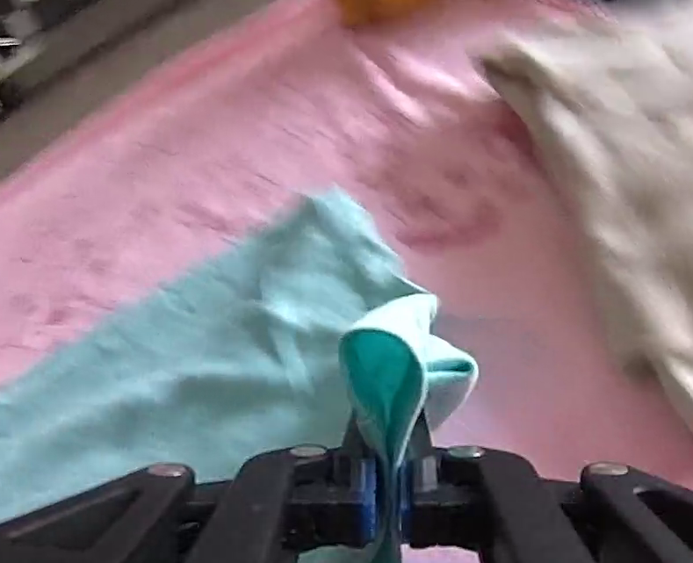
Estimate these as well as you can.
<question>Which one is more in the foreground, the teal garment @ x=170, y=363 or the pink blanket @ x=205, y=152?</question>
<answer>the teal garment</answer>
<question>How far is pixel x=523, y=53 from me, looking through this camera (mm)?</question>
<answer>318 millimeters</answer>
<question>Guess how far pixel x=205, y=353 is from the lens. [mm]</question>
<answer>295 millimeters</answer>
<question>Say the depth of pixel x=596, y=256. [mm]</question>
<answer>231 millimeters</answer>
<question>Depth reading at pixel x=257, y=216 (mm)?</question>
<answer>364 millimeters</answer>
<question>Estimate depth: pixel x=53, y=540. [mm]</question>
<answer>72 millimeters</answer>
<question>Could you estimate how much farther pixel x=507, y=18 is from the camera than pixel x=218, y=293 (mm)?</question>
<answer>105 millimeters</answer>
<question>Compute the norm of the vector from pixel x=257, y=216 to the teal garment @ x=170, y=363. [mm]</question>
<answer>102 millimeters</answer>
